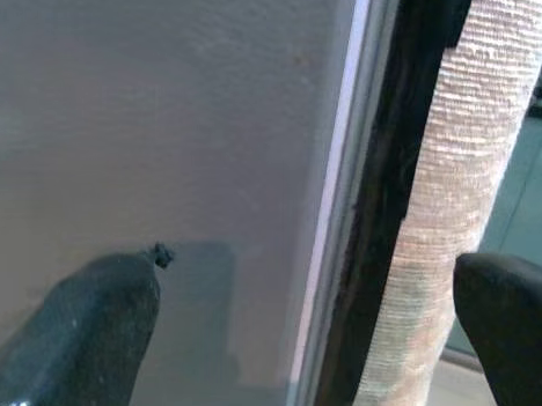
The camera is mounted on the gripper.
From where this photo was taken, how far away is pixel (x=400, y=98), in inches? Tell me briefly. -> Looking through the camera, pixel (x=400, y=98) is about 4.5in away.
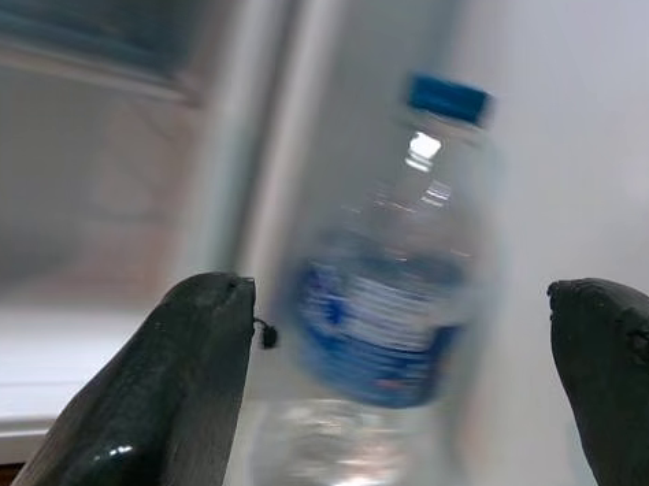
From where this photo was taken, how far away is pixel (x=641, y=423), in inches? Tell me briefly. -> Looking through the camera, pixel (x=641, y=423) is about 2.6in away.
